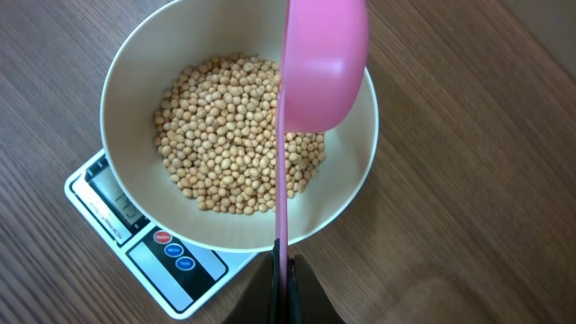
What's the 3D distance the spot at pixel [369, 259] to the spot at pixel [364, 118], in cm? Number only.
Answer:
14.9
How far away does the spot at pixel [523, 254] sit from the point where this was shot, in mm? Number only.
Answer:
298
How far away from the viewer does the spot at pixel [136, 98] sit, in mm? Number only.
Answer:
192
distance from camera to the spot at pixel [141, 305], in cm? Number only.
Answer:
24.5
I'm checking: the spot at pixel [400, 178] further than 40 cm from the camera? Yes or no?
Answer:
No
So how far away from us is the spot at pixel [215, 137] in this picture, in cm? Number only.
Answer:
21.0
